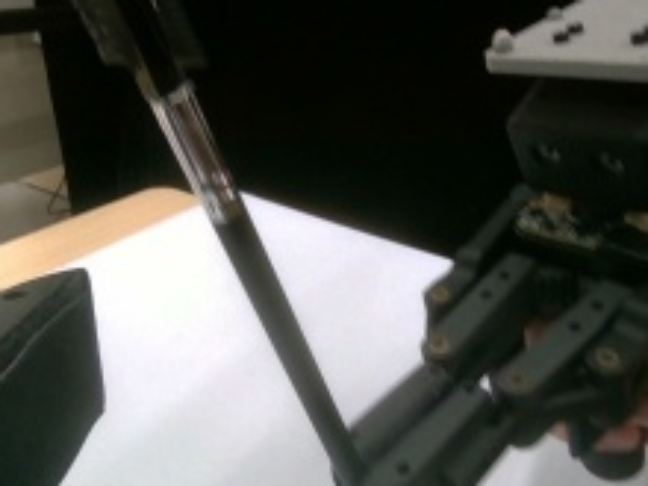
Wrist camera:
(1) distance camera point x=254, y=151
[cm] Round it. Digits only.
Solution: 142
(2) From point x=254, y=151, how far is point x=19, y=128? [cm] Round it. Digits only.
Solution: 69
(3) I want the depth gap: how far behind point x=590, y=263 is point x=402, y=231? [cm] Round it. Digits only.
Solution: 109
(4) Depth to point x=469, y=45, please. [cm] Round it. Digits only.
Solution: 106
(5) If you stretched a string from point x=402, y=231 straight to point x=378, y=60, how long would it be? [cm] Round it. Digits only.
Solution: 33
(6) is point x=378, y=60 nearer to camera compared to point x=204, y=369
Answer yes or no.
Solution: No.
